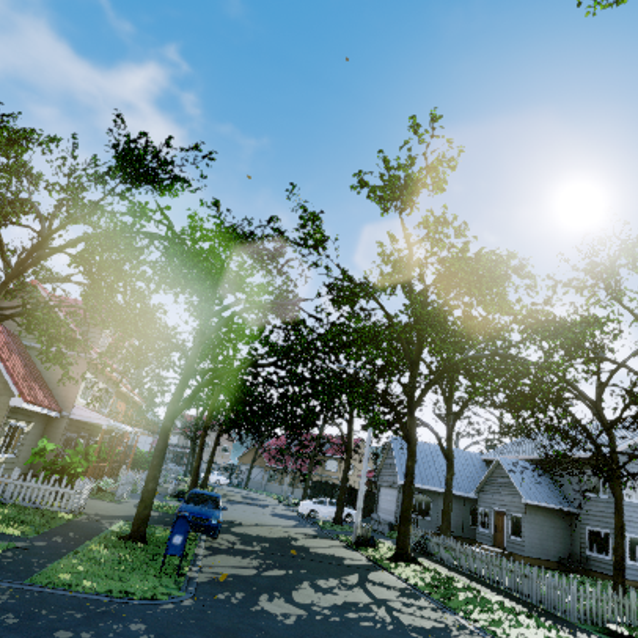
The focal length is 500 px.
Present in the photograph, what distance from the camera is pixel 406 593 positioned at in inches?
628

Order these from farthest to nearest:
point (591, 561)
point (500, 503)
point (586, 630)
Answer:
point (500, 503), point (591, 561), point (586, 630)

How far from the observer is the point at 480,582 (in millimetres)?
20278

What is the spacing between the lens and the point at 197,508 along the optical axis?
64.5 ft

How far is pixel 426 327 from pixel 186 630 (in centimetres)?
1568

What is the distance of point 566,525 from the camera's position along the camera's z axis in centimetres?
3084

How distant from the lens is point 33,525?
603 inches

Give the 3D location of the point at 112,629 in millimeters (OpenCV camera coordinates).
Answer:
(-3134, 4694, 8403)

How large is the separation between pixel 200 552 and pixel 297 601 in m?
5.36

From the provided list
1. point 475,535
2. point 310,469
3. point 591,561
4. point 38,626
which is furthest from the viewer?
point 310,469

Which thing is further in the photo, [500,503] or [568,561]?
[500,503]

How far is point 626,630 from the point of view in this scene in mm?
15165

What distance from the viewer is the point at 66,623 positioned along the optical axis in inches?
328

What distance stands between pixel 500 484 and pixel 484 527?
3.34m

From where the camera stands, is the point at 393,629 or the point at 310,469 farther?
the point at 310,469

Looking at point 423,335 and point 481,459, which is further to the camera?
point 481,459

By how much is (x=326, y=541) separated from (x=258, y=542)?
236 inches

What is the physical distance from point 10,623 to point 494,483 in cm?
3207

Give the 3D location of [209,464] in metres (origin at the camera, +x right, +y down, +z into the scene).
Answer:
(-10.63, 14.08, 52.10)

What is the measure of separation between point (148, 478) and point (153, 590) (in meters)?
5.21

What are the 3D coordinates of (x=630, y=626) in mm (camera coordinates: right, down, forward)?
(9178, 8885, 15440)

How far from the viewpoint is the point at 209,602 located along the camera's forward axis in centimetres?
1093

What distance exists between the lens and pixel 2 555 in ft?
38.0
